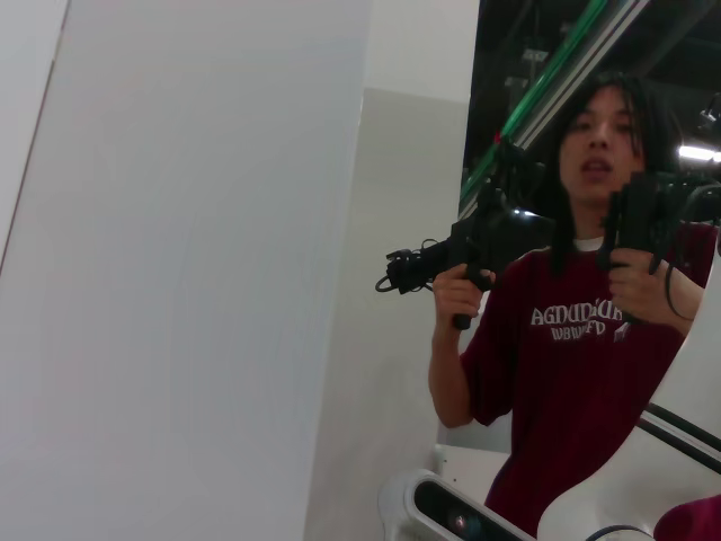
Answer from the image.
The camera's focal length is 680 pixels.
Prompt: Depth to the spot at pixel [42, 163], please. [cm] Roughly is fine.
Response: 78 centimetres

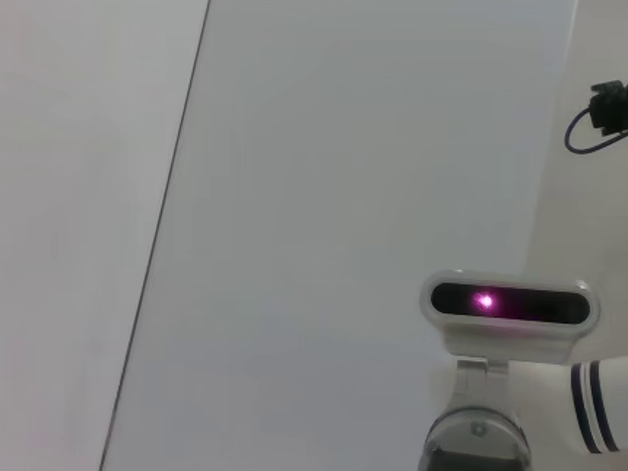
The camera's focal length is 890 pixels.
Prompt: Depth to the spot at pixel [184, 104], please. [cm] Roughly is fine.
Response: 93 centimetres

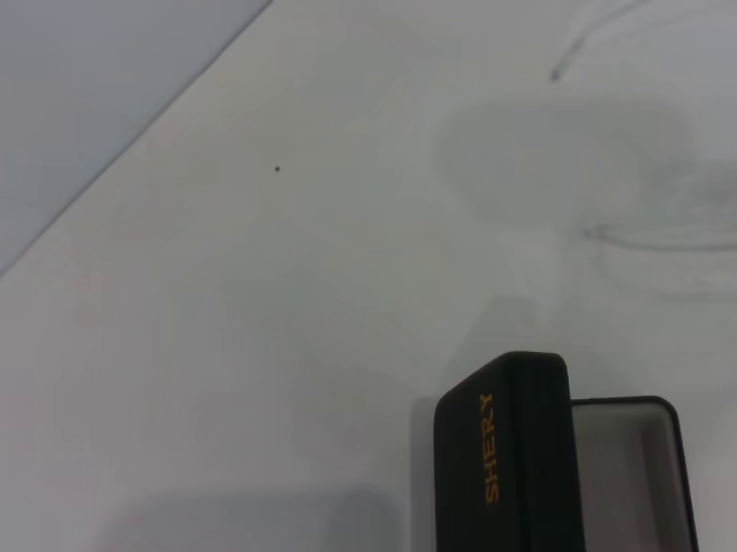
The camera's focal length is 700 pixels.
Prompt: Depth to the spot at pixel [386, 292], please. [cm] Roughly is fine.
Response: 28 centimetres

